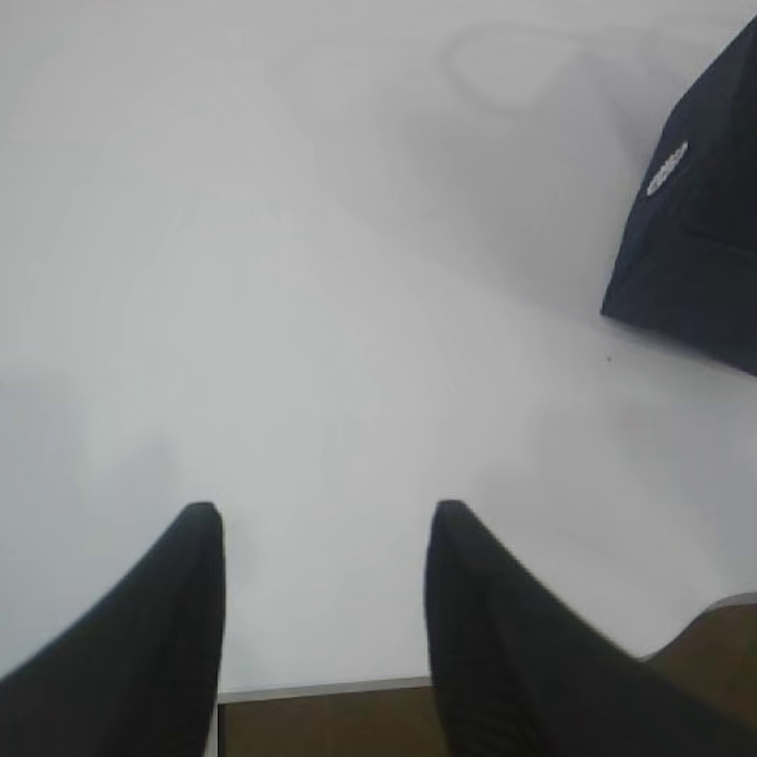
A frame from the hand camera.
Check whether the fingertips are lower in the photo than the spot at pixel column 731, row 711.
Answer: nope
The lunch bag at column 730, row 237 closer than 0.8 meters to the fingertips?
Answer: yep
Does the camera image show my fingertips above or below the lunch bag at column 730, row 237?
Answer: below
